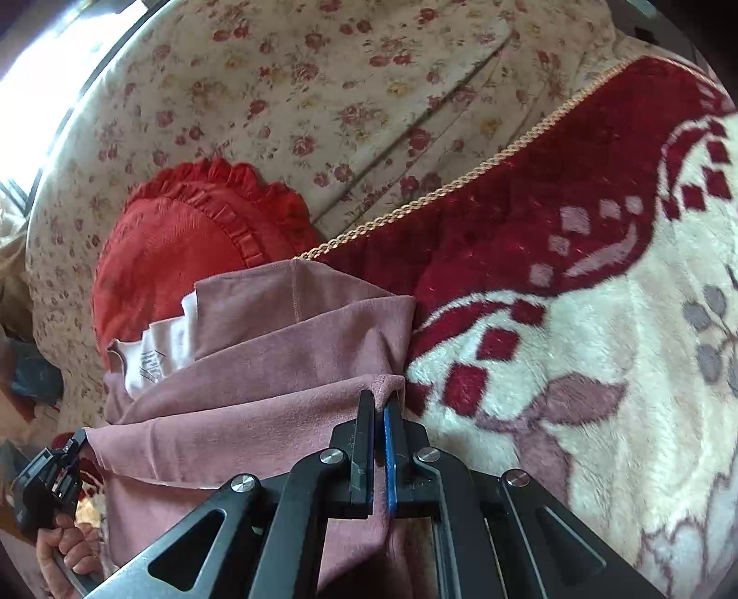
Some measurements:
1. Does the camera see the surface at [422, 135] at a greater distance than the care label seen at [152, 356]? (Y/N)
Y
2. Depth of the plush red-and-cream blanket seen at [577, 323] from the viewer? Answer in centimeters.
That's 13.1 cm.
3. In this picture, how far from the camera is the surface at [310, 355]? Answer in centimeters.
Estimated at 17.6 cm.
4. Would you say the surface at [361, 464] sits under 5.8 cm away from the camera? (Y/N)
N
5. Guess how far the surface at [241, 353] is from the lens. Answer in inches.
About 7.0 in from the camera.
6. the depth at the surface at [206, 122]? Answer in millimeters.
The surface at [206, 122] sits about 248 mm away.
